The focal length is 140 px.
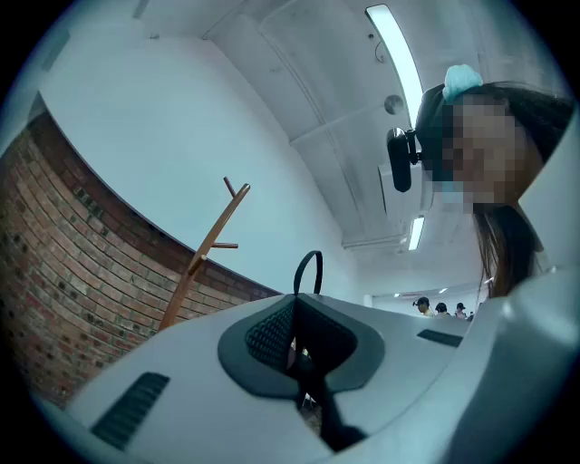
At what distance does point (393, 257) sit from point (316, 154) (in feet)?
11.902

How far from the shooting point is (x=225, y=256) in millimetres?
790

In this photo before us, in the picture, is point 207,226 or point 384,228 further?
point 384,228

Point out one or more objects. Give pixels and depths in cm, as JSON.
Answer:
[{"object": "coat rack", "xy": [201, 249], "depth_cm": 37.9}]

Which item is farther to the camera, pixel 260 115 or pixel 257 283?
pixel 260 115

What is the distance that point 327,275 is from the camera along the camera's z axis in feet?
6.870

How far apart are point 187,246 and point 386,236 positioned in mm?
3483

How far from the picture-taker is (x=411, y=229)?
217.0 centimetres

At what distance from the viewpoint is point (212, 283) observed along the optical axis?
0.795 meters

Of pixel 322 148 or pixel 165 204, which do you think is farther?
pixel 322 148

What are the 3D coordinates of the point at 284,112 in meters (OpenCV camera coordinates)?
(-0.092, -1.437, 1.366)

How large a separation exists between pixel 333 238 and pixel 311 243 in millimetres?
964

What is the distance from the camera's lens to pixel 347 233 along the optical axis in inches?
121.45

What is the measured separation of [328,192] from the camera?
2295 mm

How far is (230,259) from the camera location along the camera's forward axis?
81.9 cm

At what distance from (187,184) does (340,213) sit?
253.1 centimetres

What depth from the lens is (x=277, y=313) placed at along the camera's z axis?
0.271 ft

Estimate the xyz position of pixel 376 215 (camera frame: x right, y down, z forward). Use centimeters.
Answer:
(168.5, -29.9, 245.5)
